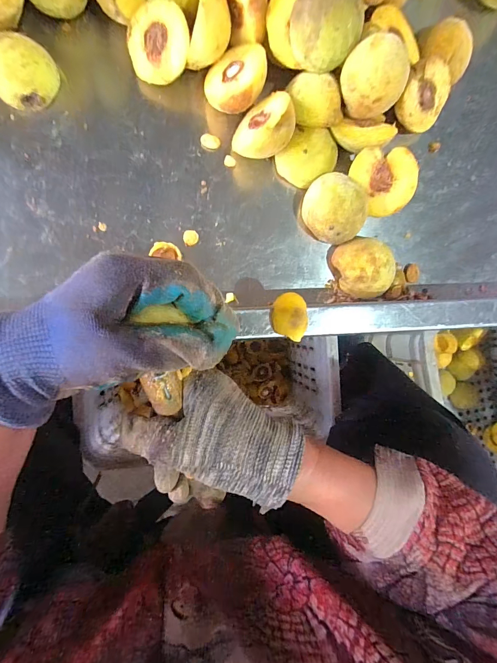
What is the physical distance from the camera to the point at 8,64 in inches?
10.82

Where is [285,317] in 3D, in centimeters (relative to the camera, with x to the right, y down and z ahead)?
(3.0, -1.1, 26.3)

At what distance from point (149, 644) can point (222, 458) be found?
111 millimetres

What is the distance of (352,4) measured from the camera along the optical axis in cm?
25.6

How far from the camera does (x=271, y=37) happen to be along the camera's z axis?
28.5 cm

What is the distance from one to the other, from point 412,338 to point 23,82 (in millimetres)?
566

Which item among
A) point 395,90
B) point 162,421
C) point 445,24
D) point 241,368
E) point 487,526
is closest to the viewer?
point 162,421

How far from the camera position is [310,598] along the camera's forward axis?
21.9 centimetres

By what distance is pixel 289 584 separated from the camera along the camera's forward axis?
237mm

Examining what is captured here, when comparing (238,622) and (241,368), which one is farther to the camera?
(241,368)

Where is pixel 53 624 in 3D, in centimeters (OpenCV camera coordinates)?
(-11.6, 17.3, 19.5)

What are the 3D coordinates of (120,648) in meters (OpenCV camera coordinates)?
(-0.069, 0.172, 0.179)

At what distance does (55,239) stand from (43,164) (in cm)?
6.9

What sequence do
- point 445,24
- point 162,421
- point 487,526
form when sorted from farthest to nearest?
point 445,24 → point 487,526 → point 162,421

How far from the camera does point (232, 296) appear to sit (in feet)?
1.040

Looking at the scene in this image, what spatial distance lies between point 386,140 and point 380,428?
1.006 feet

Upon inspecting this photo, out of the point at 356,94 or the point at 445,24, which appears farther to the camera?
the point at 445,24

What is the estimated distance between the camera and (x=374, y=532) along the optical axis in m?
0.214

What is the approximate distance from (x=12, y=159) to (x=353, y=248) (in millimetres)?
323

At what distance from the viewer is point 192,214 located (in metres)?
0.317

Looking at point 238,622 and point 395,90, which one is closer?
point 238,622

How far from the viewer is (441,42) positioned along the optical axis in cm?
32.6

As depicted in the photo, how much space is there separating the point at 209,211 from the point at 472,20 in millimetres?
380
